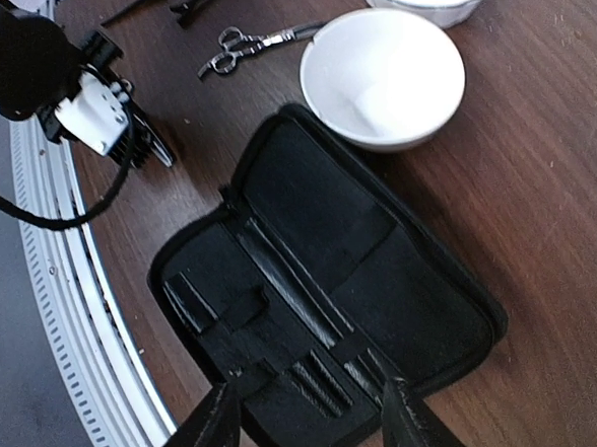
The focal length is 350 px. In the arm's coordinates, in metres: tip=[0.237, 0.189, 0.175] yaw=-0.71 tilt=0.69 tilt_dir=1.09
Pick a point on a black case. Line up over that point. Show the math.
Black case: pixel (312, 291)
Going straight down, the gripper lands at: (349, 342)
Offset right in the image ≈ -0.027 m
Offset up in the image ≈ 0.039 m
Image right, in the arm's axes = (cos(yaw), sin(yaw)) = (cos(-0.71), sin(-0.71)) = (0.758, -0.652)
Image up, in the arm's axes = (-sin(yaw), cos(yaw)) = (0.652, 0.758)
Move = offset right × image right + offset up × image up = -0.027 × (0.758, -0.652) + 0.039 × (0.652, 0.758) = (0.005, 0.047) m
New position = tip + move = (0.237, 0.189) + (0.005, 0.047) = (0.242, 0.236) m
Distance to move = √(0.005² + 0.047²) = 0.047 m
Lined up to begin with (within 0.02 m)? 0.047 ≥ 0.02, so no
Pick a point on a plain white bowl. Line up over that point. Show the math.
Plain white bowl: pixel (382, 71)
Going straight down, the gripper lands at: (349, 342)
Offset right in the image ≈ 0.039 m
Offset up in the image ≈ 0.212 m
Image right, in the arm's axes = (cos(yaw), sin(yaw)) = (cos(-0.71), sin(-0.71)) = (0.758, -0.652)
Image up, in the arm's axes = (-sin(yaw), cos(yaw)) = (0.652, 0.758)
Move = offset right × image right + offset up × image up = 0.039 × (0.758, -0.652) + 0.212 × (0.652, 0.758) = (0.168, 0.135) m
New position = tip + move = (0.237, 0.189) + (0.168, 0.135) = (0.405, 0.324) m
Distance to move = √(0.168² + 0.135²) = 0.216 m
Lined up to begin with (within 0.02 m)? 0.216 ≥ 0.02, so no
